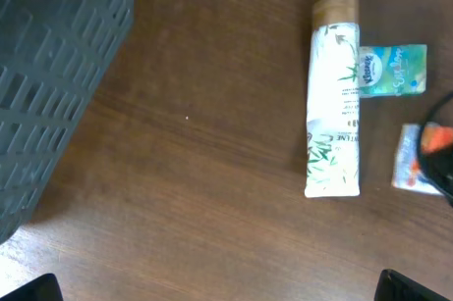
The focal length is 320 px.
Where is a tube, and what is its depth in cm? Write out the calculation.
Position in the image: (332, 82)
Endpoints: (308, 99), (359, 99)
Size in pixels = 359 - 308 = 51 px
Actual size ~ 5.2 cm
Distance from the camera = focal length * actual size / size in pixels = 320 * 5.2 / 51 = 32.6 cm
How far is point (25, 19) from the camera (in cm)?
19.5
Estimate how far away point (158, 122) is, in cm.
37.6
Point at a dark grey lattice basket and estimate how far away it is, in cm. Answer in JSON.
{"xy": [9, 58], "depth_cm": 19.9}
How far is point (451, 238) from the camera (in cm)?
38.0
